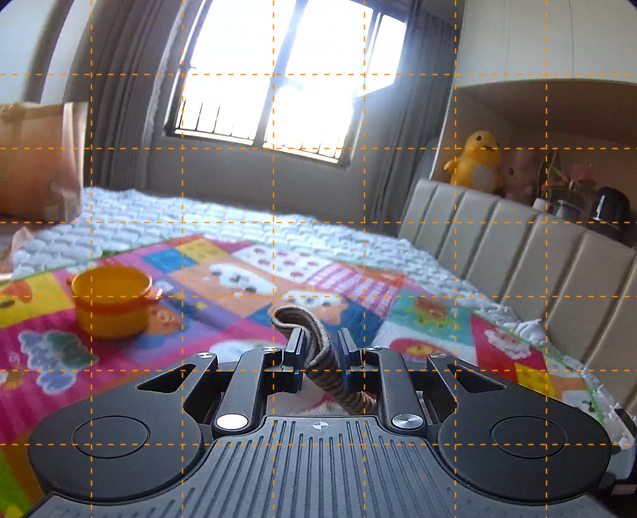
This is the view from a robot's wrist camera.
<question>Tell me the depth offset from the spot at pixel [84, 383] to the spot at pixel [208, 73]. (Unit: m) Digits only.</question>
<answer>1.511</answer>
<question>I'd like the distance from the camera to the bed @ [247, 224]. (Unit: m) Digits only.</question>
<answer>0.990</answer>
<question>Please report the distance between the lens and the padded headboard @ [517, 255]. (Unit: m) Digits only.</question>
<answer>0.788</answer>
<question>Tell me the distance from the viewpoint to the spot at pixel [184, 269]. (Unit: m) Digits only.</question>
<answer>0.552</answer>
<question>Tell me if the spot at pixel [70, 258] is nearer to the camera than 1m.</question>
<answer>yes</answer>
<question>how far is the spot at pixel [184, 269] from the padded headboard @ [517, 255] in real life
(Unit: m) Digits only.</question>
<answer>0.921</answer>
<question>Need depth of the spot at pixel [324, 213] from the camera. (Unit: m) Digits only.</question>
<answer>2.201</answer>
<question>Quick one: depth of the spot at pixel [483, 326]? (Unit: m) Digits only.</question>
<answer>0.611</answer>
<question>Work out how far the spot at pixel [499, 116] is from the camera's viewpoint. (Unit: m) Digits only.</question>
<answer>1.298</answer>
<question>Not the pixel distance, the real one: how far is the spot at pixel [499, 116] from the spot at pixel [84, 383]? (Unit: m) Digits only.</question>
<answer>1.899</answer>
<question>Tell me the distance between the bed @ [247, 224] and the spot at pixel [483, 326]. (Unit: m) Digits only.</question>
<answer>0.784</answer>
